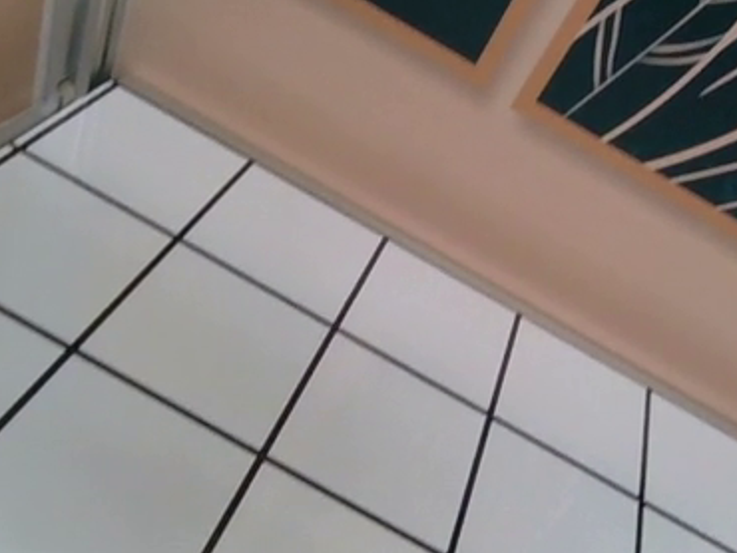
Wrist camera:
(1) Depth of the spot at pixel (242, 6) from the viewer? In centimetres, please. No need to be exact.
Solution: 50cm, roughly.
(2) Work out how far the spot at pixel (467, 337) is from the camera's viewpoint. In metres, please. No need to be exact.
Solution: Close to 0.48m.
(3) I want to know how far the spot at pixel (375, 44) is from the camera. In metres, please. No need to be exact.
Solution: The depth is 0.49m.
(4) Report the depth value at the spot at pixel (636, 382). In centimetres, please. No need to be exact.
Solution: The camera is 52cm from the spot at pixel (636, 382).
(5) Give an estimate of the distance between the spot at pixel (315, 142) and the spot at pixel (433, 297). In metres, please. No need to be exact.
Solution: Approximately 0.13m.
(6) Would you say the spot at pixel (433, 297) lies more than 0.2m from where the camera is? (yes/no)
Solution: Yes
